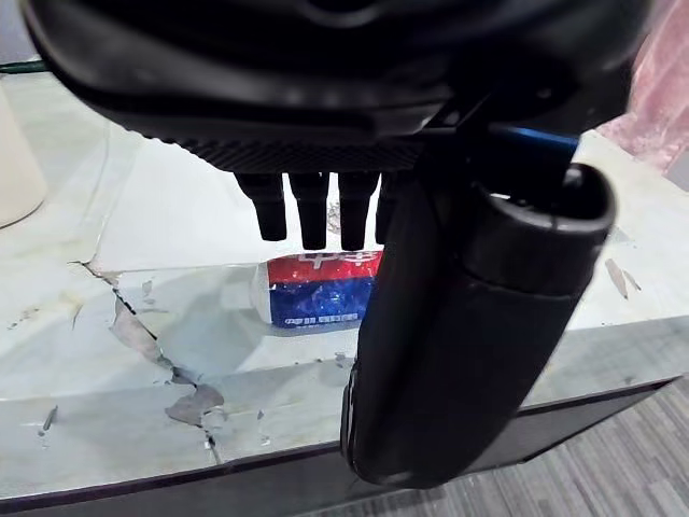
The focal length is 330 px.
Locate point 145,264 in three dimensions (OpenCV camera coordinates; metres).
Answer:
(-0.134, -0.005, 0.206)

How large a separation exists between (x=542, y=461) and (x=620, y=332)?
0.863 metres

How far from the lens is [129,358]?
0.538ft

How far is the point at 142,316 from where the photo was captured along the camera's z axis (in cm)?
18.0

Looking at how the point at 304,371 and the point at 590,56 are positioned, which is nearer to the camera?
the point at 590,56

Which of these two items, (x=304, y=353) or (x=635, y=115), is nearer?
(x=304, y=353)

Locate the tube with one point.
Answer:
(318, 292)

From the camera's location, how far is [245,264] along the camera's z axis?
0.216 metres

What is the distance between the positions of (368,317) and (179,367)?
0.141 metres

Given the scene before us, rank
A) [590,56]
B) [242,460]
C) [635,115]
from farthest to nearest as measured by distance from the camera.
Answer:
[635,115]
[242,460]
[590,56]

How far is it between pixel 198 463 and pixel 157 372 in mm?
130

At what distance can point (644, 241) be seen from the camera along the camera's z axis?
300mm

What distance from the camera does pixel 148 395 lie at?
0.164 meters

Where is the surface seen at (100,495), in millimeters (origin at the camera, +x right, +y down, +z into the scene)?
(-201, 173, 252)

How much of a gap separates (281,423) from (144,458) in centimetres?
9.1

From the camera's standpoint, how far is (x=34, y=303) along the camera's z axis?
0.177m

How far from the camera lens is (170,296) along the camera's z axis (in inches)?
7.53

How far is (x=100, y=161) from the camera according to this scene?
0.276 metres
